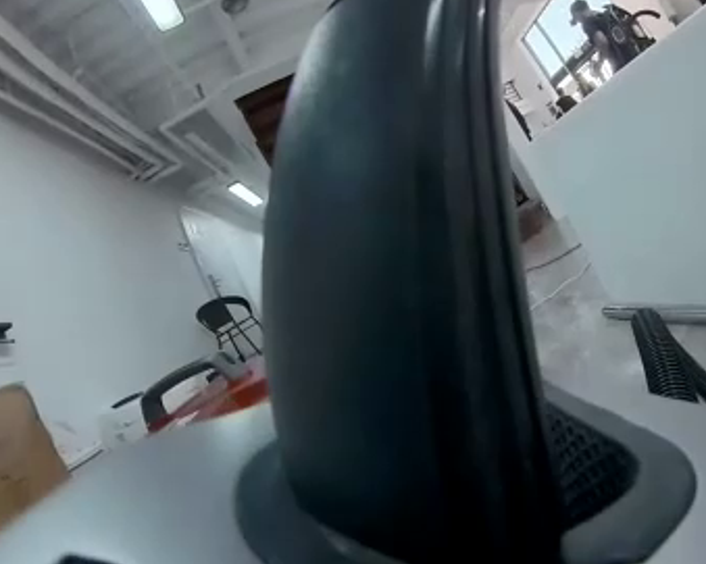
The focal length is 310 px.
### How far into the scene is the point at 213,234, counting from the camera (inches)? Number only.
184.7

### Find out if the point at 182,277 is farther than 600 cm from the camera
Nope

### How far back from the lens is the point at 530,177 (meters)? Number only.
2.582

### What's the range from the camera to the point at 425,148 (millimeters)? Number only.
54

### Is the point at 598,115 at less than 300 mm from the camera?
Nope

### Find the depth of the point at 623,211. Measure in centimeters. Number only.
54.8

